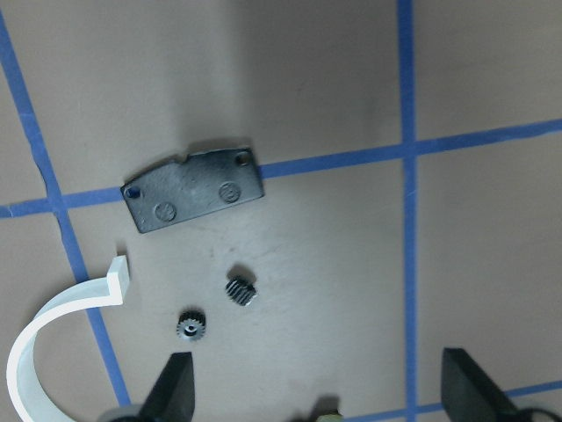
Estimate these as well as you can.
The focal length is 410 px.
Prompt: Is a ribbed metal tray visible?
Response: no

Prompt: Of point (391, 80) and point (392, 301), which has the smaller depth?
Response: Point (391, 80), I think.

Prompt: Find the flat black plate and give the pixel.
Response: (193, 189)

